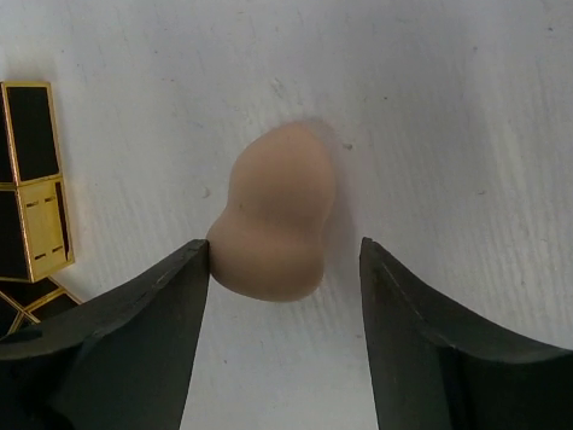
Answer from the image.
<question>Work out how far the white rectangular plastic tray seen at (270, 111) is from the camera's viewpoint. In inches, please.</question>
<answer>No white rectangular plastic tray in view.</answer>
<question>The surface at (532, 87): more than 4.2 in from the lens or not? True or false?</question>
<answer>True.</answer>
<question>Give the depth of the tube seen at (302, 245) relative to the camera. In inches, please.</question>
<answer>Tube not found.</answer>
<question>Give a pixel on a peach egg-shaped sponge, and its distance along the optical axis in inches.</question>
<answer>(274, 220), 6 in</answer>
<question>How far off is the surface at (362, 163) from whoever took this picture in inches?</question>
<answer>6 in.</answer>
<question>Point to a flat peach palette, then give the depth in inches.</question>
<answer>No flat peach palette in this image.</answer>
